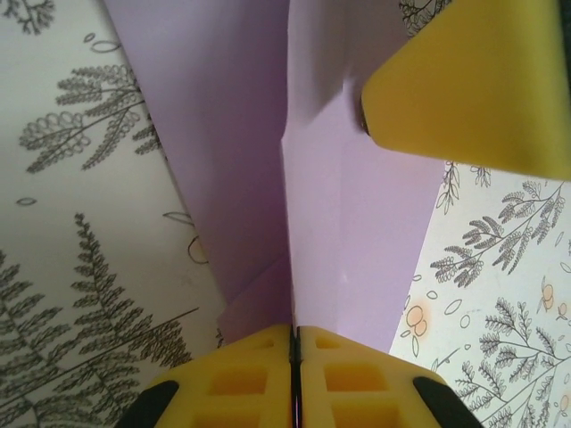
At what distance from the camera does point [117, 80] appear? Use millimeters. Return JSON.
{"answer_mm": 82}
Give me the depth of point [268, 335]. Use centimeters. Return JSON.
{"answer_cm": 8.2}
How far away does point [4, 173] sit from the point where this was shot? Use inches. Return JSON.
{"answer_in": 2.9}
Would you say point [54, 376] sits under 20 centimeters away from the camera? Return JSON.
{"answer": true}
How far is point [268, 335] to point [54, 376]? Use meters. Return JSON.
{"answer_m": 0.050}
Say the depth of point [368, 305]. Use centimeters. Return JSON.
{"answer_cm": 12.2}
